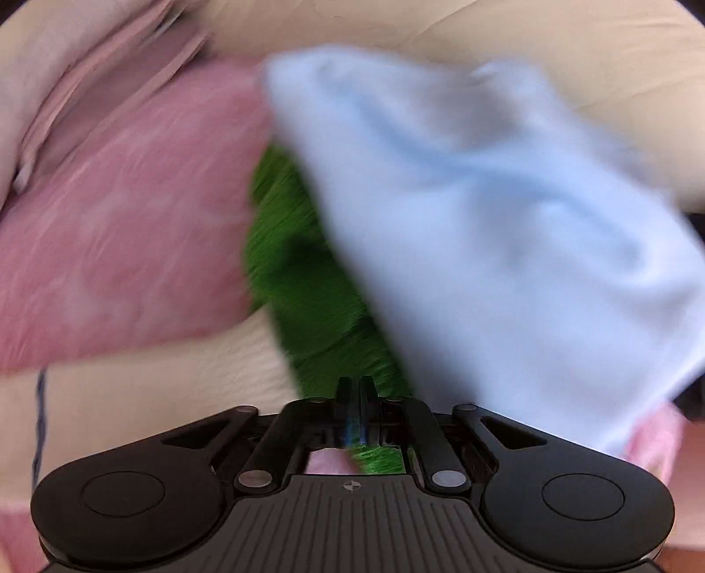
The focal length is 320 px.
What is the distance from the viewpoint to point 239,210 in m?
0.237

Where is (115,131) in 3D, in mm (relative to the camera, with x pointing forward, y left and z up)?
(324, 320, 261)

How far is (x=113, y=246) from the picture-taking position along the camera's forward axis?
9.30 inches

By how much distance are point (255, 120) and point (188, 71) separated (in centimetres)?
26.3

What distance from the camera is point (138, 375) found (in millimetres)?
186

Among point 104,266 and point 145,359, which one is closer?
point 145,359

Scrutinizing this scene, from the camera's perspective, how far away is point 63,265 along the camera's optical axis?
0.765 ft

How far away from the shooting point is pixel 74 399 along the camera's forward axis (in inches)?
7.02

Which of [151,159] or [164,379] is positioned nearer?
[164,379]

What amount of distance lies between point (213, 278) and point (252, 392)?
0.087 metres

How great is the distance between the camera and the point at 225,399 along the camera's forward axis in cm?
17.6

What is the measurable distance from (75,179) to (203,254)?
28.2 cm

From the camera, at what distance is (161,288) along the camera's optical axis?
0.214 meters

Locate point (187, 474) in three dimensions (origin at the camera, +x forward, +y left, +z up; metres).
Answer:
(0.056, 0.032, -0.031)

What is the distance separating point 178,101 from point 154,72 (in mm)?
160

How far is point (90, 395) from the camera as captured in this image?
0.591 ft

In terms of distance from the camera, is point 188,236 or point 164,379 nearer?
point 164,379
